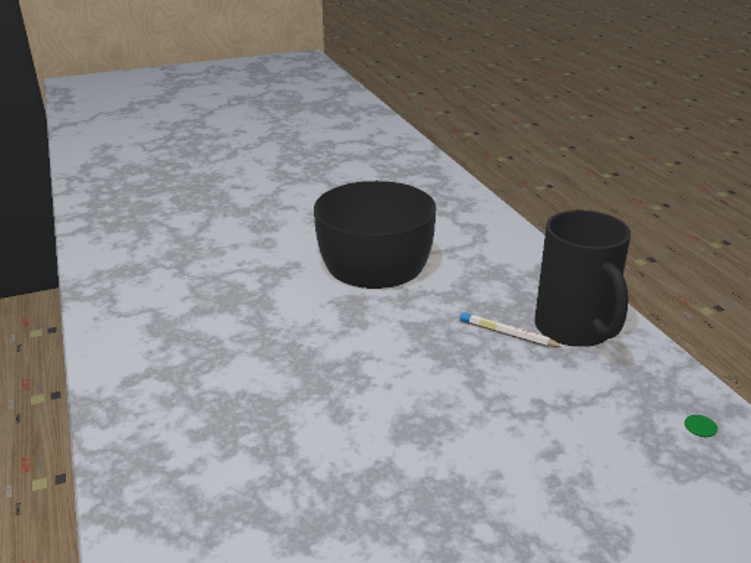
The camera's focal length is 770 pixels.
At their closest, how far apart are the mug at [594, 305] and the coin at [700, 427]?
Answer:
0.089 m
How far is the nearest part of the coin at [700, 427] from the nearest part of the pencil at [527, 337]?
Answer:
0.123 m
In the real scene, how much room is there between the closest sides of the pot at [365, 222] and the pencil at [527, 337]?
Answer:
0.080 m
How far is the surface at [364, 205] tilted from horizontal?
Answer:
85 degrees
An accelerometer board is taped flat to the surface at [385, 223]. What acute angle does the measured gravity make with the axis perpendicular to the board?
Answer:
76 degrees
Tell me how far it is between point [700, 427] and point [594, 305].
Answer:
0.136 m
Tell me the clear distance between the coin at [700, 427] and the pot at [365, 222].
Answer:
0.300 m
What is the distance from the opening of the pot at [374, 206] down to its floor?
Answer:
0.066 m
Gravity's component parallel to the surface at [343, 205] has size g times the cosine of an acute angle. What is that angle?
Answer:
4 degrees
